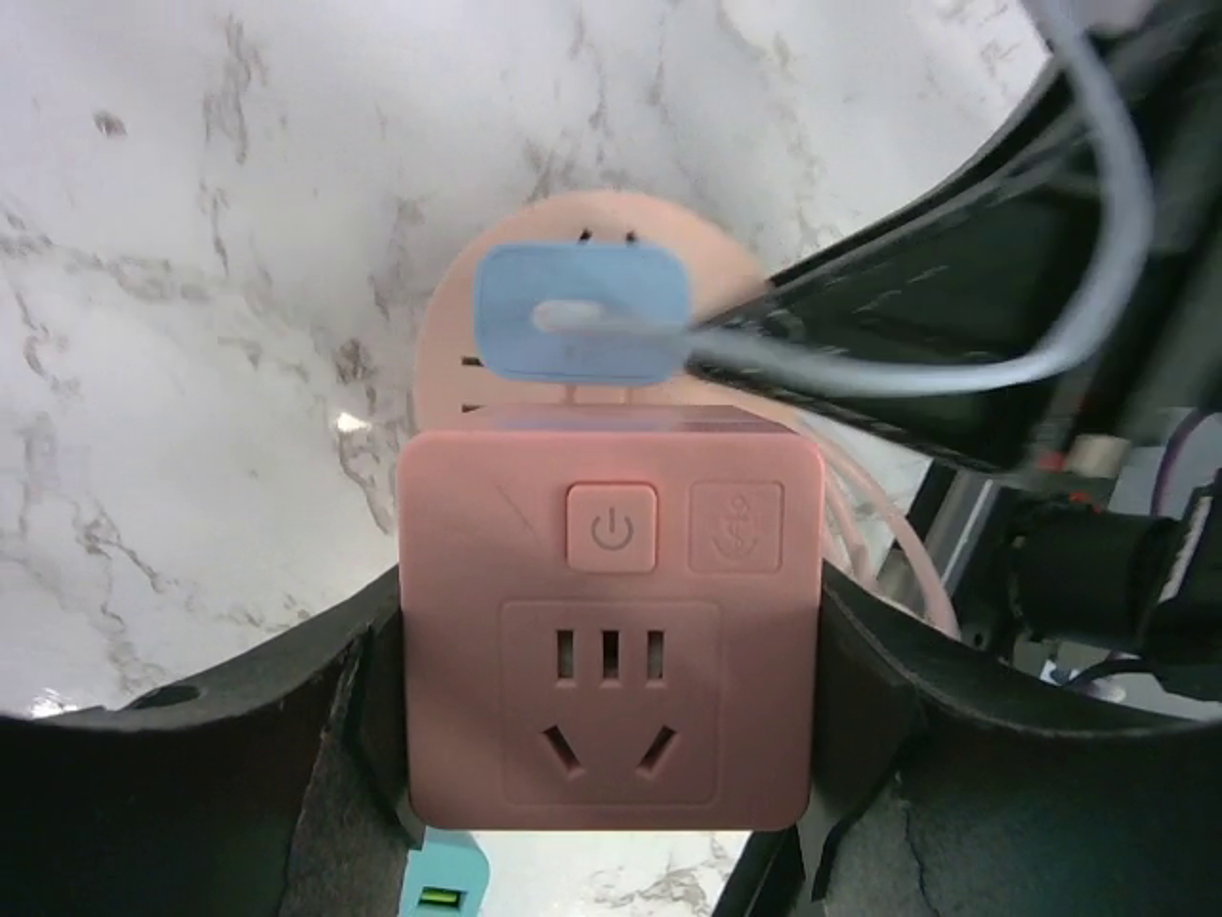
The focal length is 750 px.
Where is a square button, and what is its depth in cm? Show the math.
Location: (613, 516)
Edge pixels: (568, 528), (655, 528)
Apparent size = 655 − 568 = 87 px
True size ≈ 1.2 cm
Distance from the camera = focal length × true size / apparent size = 750 × 1.2 / 87 = 10.3 cm
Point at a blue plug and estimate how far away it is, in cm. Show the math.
Location: (634, 281)
Edge pixels: (579, 385), (584, 244)
Apparent size = √((584 − 579)² + (385 − 244)²) = 141 px
True size ≈ 2.9 cm
Distance from the camera = focal length × true size / apparent size = 750 × 2.9 / 141 = 15.4 cm
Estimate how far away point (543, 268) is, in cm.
15.2
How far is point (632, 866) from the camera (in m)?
0.27
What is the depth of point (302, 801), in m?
0.07
